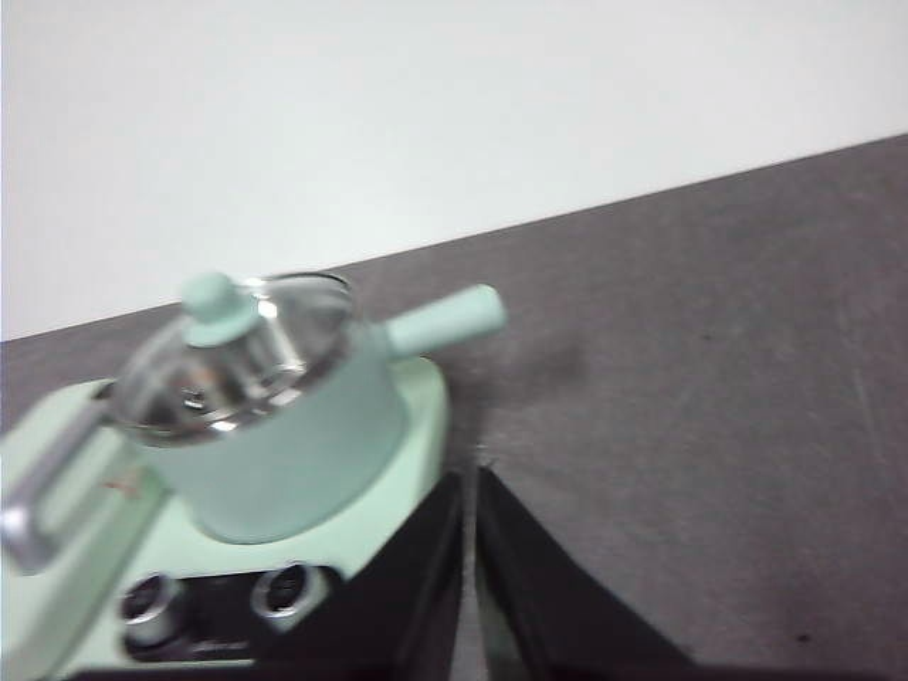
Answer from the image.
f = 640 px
the lid at pixel column 250, row 344 depth estimate	37.5 centimeters.
